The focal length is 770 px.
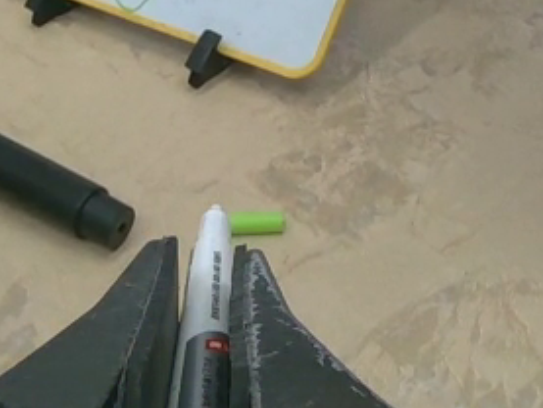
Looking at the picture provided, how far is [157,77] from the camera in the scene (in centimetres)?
53.8

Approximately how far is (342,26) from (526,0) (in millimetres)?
173

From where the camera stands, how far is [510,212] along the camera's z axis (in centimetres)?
46.0

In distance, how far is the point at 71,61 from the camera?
548 mm

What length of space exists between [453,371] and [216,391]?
0.939 ft

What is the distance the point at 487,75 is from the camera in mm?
562

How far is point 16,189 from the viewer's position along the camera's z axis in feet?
1.375

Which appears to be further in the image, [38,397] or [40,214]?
[40,214]

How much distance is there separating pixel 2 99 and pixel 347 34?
0.264m

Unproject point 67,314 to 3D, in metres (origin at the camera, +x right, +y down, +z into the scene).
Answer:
(-0.103, 0.055, 0.389)

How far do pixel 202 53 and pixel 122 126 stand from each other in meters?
0.076

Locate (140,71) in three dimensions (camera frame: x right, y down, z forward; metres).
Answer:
(-0.095, -0.096, 0.543)

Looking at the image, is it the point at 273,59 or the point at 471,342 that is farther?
the point at 273,59

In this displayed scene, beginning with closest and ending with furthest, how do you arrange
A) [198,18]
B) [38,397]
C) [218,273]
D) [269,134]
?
[38,397] < [218,273] < [269,134] < [198,18]

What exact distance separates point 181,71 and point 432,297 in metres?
0.248

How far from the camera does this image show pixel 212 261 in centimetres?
15.5

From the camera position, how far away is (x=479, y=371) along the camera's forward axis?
0.379 metres

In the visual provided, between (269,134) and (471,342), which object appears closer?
(471,342)

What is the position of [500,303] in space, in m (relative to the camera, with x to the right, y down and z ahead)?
(0.120, 0.051, 0.410)

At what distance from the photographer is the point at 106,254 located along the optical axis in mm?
418

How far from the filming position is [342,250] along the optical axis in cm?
43.0

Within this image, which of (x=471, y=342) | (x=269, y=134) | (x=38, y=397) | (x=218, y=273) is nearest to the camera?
(x=38, y=397)

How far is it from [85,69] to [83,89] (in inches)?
0.99
